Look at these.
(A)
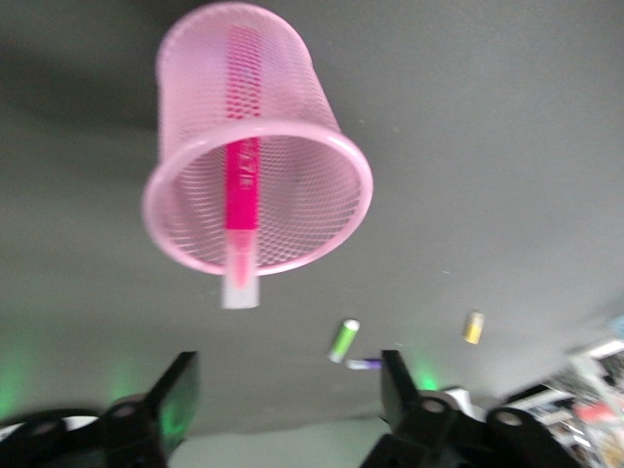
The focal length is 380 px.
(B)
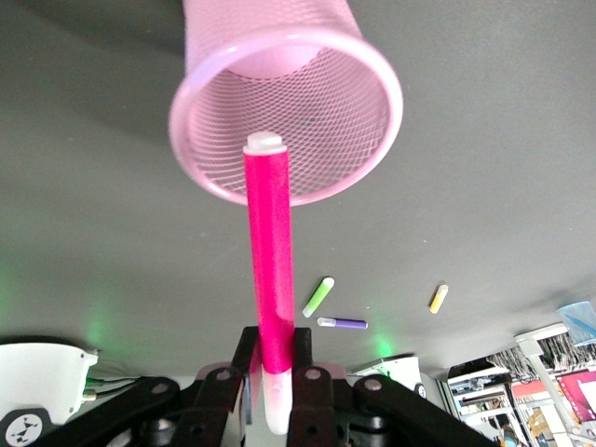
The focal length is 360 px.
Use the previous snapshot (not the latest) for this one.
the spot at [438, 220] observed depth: 36.1 centimeters
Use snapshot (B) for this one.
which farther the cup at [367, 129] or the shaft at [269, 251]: the cup
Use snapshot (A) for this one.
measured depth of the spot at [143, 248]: 29.3 centimeters
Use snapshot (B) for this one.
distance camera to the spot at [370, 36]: 21.1 centimeters
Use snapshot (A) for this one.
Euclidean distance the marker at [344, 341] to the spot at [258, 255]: 39.1 centimeters
